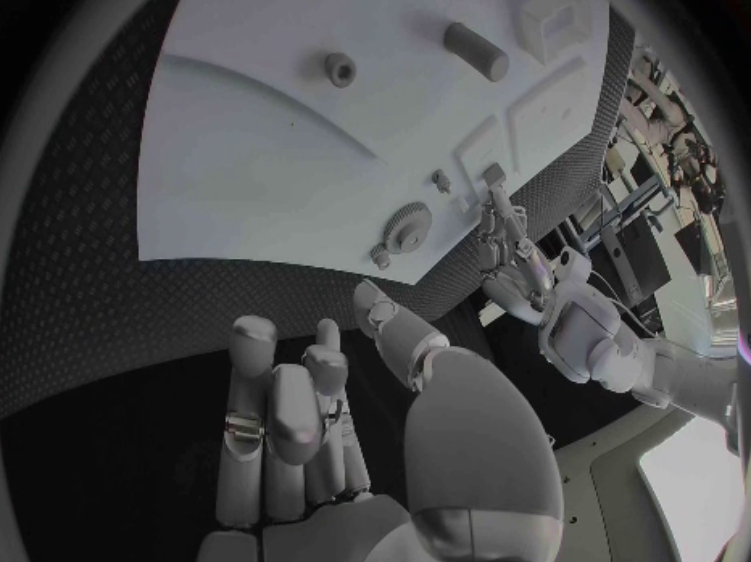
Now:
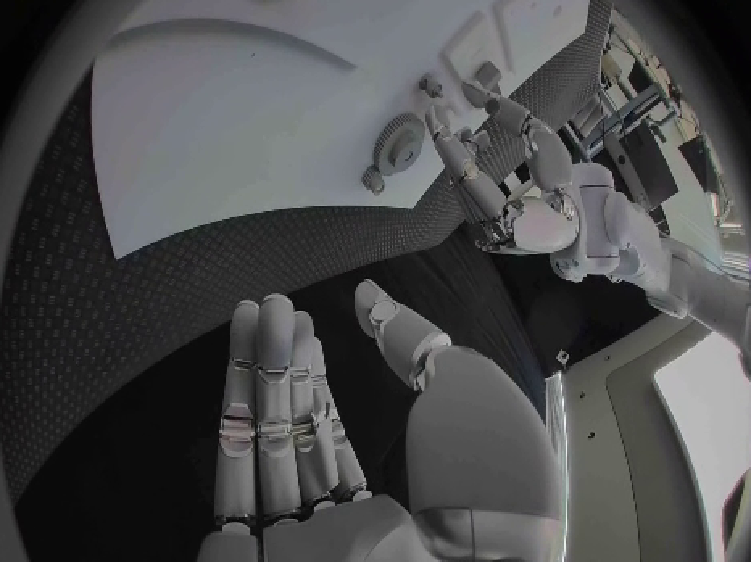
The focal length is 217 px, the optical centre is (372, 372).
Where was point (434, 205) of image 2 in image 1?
[434, 284]
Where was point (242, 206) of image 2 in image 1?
[260, 253]
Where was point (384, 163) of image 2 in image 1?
[392, 243]
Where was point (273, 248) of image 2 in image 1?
[281, 296]
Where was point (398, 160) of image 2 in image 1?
[405, 243]
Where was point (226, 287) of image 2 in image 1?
[232, 318]
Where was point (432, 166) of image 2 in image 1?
[435, 252]
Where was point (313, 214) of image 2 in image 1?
[322, 275]
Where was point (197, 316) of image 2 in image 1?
[201, 336]
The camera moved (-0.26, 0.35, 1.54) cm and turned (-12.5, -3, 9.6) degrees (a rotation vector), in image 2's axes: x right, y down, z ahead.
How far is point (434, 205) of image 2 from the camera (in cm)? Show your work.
Match in image 1: (434, 284)
Lens distortion: too large to triangulate
Depth by eye ≈ 38.8 cm
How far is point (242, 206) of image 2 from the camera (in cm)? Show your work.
Match in image 1: (260, 253)
Lens distortion: too large to triangulate
Depth by eye ≈ 12.9 cm
